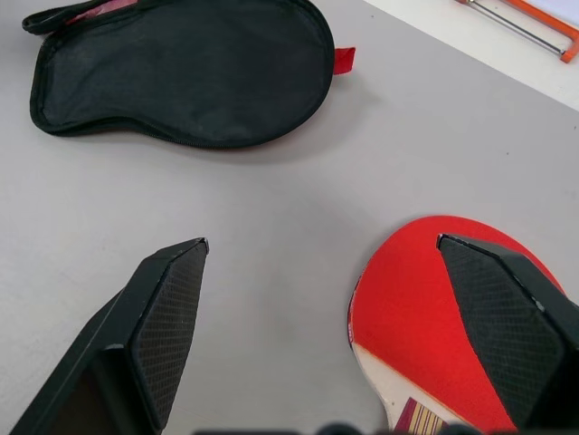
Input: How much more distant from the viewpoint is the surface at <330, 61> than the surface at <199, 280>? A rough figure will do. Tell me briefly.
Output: Close to 8in.
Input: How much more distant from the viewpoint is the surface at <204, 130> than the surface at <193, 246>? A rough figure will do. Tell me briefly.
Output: Close to 7in.
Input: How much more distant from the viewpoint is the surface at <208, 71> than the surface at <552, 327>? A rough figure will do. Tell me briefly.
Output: Close to 10in.
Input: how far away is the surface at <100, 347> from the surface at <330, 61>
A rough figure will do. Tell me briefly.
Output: Roughly 12in in a straight line.
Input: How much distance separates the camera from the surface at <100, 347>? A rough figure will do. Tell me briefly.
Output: Depth: 2in.
